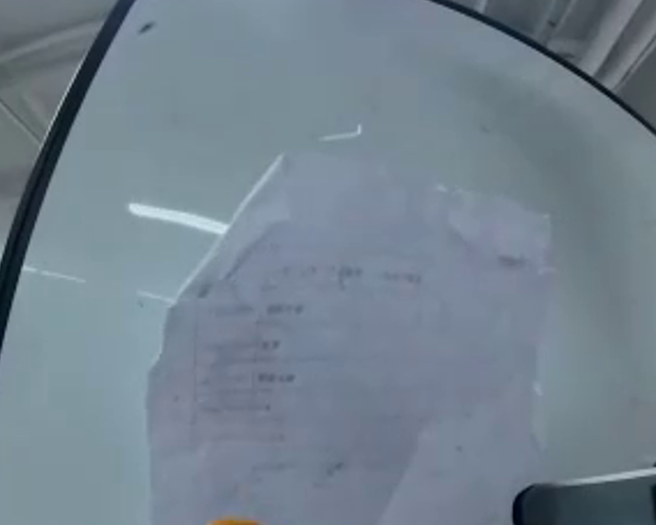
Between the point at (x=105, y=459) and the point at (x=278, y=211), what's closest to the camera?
point at (x=105, y=459)
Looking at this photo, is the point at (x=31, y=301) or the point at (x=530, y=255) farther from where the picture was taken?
point at (x=530, y=255)
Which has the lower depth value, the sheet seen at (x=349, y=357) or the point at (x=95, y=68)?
sheet seen at (x=349, y=357)
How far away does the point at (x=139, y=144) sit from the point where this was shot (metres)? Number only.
0.290
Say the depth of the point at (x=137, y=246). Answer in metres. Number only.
0.253
